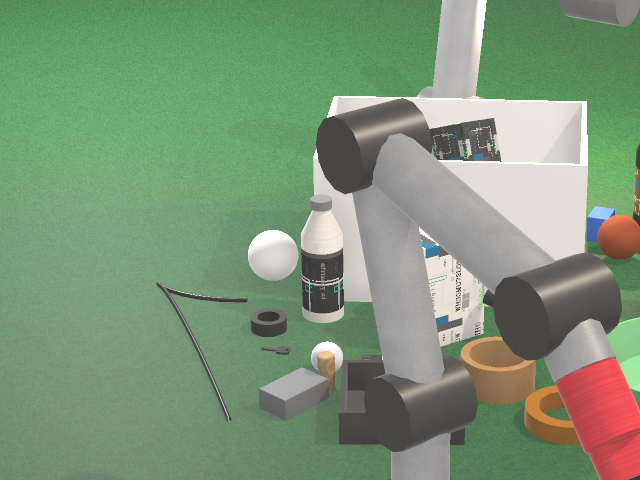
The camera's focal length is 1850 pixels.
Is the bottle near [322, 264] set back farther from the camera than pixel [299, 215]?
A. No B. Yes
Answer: A
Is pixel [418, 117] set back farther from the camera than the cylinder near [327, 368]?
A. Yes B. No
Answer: B
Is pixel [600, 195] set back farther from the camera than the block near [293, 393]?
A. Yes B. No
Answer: A
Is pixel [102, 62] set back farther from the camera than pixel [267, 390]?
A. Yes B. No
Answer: A
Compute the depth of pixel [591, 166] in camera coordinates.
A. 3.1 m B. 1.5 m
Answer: A
